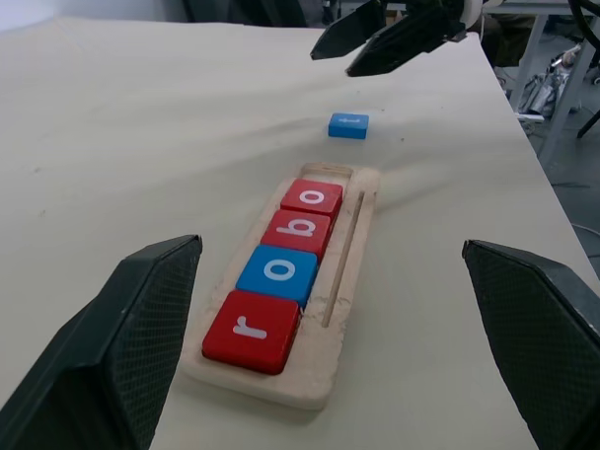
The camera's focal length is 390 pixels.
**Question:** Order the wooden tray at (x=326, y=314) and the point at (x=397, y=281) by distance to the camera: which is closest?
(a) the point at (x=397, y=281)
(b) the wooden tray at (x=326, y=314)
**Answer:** (b) the wooden tray at (x=326, y=314)

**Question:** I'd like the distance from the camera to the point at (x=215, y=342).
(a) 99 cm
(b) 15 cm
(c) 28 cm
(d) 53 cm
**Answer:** (b) 15 cm

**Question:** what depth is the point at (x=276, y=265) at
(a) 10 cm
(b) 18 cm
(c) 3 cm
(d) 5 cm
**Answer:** (b) 18 cm

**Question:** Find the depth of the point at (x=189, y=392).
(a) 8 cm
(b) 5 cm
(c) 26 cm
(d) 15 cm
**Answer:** (d) 15 cm

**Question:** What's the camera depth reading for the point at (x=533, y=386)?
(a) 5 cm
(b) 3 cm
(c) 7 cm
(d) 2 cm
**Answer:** (c) 7 cm

